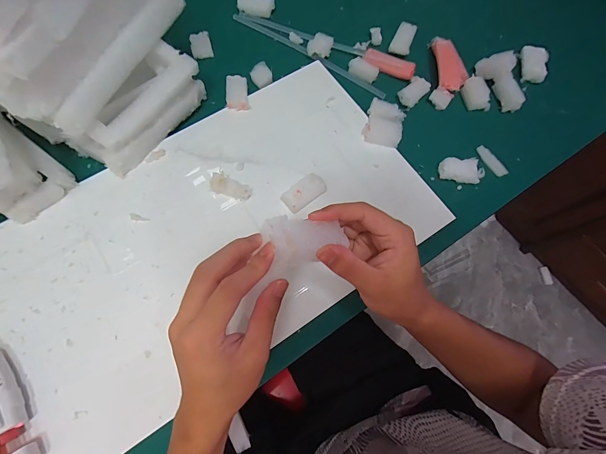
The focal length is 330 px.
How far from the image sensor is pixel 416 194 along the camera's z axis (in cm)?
41.4

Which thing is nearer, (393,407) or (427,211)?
(427,211)

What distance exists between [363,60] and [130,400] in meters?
0.514

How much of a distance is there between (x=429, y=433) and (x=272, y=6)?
0.629 meters

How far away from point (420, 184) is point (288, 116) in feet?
0.652

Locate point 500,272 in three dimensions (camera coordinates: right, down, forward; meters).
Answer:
(0.684, 0.159, 1.133)

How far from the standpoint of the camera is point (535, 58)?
1.547 ft

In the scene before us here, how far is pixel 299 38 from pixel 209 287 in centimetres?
42.5

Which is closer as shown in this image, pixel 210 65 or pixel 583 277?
pixel 210 65

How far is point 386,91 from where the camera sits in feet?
1.529

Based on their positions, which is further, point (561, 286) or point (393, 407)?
point (561, 286)

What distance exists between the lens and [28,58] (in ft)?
0.923

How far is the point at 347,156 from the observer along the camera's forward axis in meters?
0.428

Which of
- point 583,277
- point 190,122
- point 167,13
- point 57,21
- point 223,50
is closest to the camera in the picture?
point 57,21

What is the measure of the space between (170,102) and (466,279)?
1082 mm

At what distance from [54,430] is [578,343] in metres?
1.342

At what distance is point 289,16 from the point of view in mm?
511

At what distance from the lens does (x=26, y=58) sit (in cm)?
27.9

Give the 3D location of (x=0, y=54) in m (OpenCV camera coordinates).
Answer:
(-0.248, -0.141, 0.268)

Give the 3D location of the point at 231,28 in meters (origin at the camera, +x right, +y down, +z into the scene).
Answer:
(-0.108, -0.300, 0.495)

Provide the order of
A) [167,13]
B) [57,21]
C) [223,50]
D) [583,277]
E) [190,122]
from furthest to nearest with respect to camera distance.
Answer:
[583,277] → [223,50] → [190,122] → [167,13] → [57,21]

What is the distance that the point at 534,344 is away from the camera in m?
1.037

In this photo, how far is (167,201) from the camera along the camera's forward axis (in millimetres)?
406
